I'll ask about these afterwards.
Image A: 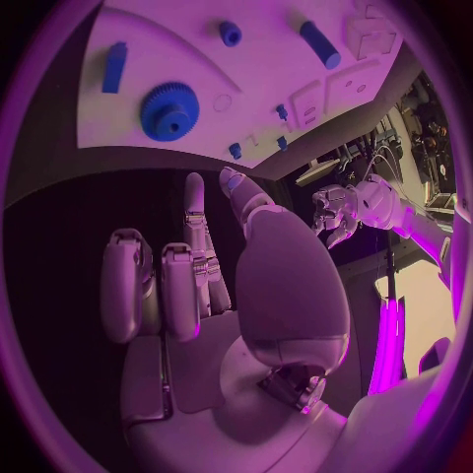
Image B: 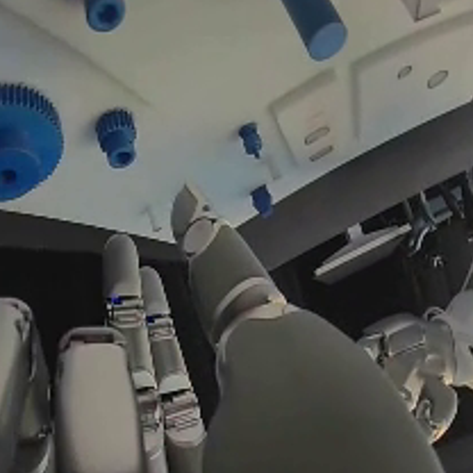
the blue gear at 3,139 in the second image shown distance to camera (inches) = 5
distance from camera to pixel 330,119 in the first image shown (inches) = 9
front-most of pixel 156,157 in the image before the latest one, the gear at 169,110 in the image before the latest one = gear at 169,110 in the image before the latest one
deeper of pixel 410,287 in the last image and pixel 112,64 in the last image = pixel 410,287 in the last image
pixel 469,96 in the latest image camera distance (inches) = 12
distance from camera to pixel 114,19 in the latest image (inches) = 4
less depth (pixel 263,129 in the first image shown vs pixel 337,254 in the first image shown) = pixel 263,129 in the first image shown
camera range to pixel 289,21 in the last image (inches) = 6
